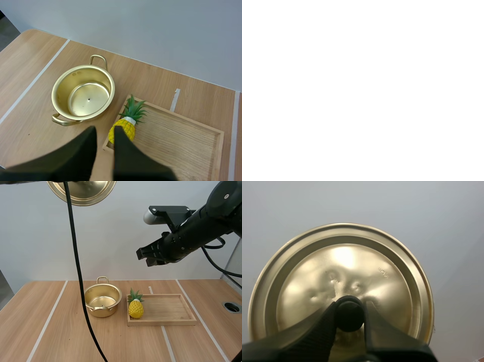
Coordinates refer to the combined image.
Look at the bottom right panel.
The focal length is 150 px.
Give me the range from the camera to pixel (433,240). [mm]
437 mm
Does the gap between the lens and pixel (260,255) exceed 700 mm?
no
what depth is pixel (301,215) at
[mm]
379 mm
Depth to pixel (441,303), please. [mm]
482 mm
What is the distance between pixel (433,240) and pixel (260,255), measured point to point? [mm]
476 mm
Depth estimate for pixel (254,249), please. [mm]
366 mm
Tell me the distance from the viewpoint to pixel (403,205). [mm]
412 mm
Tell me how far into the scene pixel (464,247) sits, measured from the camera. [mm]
461 mm
